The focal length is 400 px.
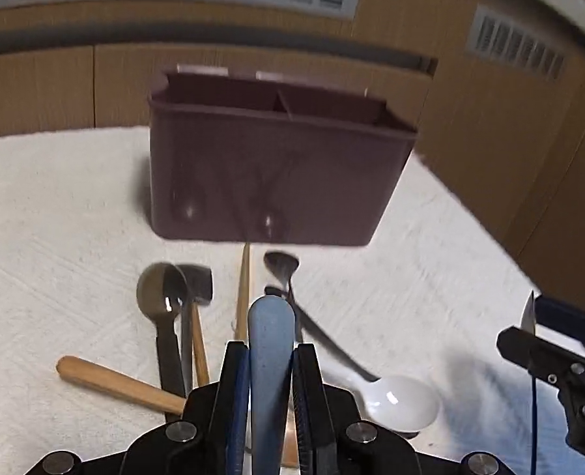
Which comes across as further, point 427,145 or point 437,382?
point 427,145

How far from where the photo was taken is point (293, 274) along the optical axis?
0.283 metres

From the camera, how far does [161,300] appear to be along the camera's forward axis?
0.232 metres

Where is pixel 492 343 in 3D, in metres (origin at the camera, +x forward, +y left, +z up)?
(0.269, -0.153, -0.078)

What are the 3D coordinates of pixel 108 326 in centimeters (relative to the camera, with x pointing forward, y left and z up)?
(21.3, 10.7, -5.2)

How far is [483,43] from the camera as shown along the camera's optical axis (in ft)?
1.636

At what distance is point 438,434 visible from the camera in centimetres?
20.3

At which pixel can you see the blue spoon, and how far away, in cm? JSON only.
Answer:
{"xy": [267, 459], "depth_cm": 11.3}

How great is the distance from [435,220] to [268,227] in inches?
7.38

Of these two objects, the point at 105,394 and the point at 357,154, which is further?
the point at 357,154

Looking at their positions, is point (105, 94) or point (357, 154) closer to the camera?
point (357, 154)

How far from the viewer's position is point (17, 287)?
0.213 metres

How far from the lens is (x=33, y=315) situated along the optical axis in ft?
0.662

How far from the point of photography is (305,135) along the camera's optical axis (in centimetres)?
24.6

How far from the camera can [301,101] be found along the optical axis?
308 mm

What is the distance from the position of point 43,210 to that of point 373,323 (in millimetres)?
264

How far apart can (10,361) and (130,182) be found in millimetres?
192

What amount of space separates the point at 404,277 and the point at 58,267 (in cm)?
25.6
